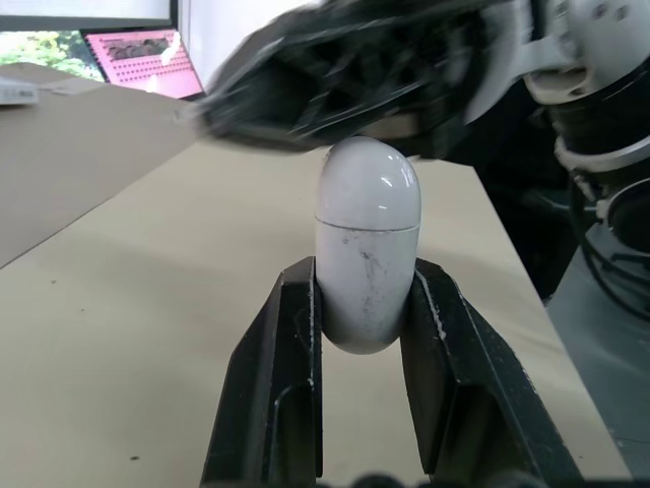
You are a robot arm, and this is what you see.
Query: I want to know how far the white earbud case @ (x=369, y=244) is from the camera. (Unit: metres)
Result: 0.073 m.
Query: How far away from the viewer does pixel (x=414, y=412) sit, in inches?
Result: 2.9 in.
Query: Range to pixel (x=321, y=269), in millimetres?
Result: 79 mm.
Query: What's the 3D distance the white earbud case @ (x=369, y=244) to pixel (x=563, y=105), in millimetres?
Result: 181 mm.
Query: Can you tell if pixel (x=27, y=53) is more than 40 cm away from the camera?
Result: Yes.
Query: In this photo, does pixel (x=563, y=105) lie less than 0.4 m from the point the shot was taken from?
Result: Yes.
